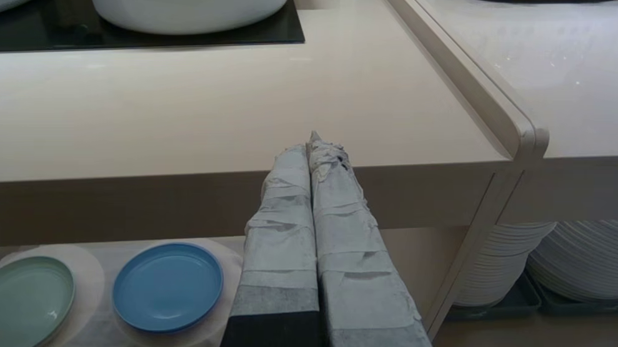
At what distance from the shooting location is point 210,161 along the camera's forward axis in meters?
0.366

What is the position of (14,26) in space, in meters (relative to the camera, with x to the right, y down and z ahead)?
(-0.445, -0.223, 0.572)

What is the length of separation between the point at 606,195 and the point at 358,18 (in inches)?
15.89

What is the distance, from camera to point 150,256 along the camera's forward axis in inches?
29.40

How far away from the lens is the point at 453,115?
440 mm

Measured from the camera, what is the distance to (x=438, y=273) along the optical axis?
0.537m

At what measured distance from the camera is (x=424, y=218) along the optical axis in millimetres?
434

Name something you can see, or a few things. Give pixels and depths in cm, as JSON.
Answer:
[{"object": "blue plate", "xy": [168, 287], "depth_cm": 71.2}, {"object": "mint-green plate", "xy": [15, 308], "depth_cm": 66.4}]

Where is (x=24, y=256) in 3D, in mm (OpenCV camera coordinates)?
(-541, 158, 721)

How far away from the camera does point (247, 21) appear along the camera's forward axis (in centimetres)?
57.8

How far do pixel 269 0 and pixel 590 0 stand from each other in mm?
569

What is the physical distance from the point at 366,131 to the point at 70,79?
1.171 ft

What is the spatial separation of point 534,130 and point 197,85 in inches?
13.88

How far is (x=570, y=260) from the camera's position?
2.544 feet

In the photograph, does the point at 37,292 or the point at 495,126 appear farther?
the point at 37,292

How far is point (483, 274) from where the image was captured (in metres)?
0.709

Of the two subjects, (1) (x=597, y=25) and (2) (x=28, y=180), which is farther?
(1) (x=597, y=25)

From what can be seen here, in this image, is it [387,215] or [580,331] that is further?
[580,331]
